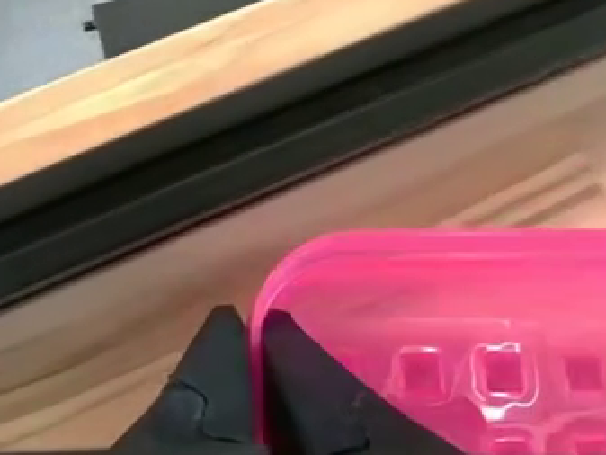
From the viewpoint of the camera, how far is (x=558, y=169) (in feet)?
0.434

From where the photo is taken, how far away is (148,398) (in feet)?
0.359

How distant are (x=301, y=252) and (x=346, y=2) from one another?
0.048m

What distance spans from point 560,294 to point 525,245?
0.038 feet

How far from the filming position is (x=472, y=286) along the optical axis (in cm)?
11.9

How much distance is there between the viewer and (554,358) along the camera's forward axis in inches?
4.72

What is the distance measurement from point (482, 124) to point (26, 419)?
110 mm

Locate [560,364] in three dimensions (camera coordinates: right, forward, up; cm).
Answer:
(4.9, 12.0, -2.6)

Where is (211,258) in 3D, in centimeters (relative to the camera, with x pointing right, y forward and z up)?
(-1.9, 11.6, -0.6)

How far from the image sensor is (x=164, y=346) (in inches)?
4.40

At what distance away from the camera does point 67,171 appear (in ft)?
0.325

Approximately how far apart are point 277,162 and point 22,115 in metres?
0.048

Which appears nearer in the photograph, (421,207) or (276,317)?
(276,317)

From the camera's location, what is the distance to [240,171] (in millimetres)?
112

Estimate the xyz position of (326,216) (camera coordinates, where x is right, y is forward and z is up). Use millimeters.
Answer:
(4, 120, 2)

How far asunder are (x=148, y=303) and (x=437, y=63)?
7.3cm

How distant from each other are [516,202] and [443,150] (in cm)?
1.9

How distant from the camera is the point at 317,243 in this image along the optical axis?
0.114 m

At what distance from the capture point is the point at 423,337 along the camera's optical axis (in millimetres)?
116

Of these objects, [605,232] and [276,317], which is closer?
[276,317]
